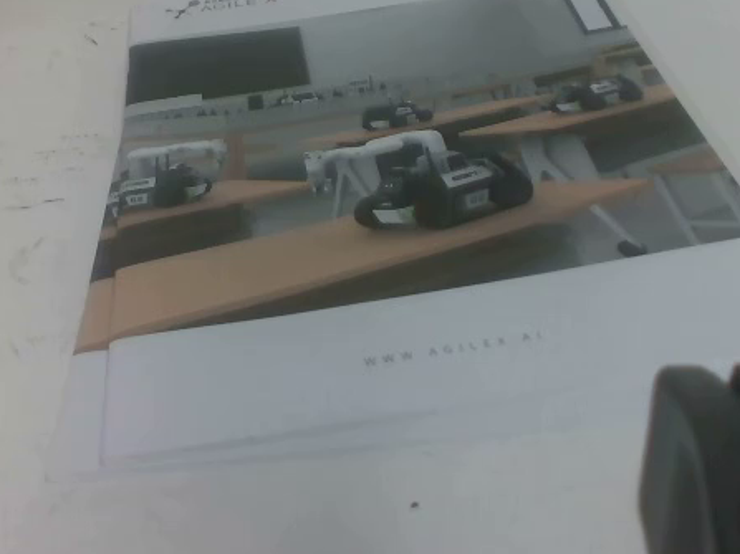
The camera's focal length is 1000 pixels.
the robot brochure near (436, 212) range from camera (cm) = 35.3
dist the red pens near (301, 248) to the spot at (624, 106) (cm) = no red pens visible
